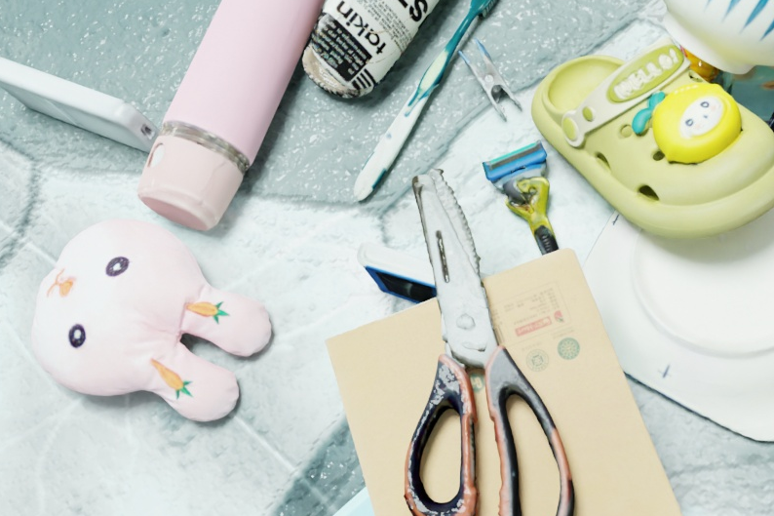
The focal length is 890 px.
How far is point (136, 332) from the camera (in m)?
0.563
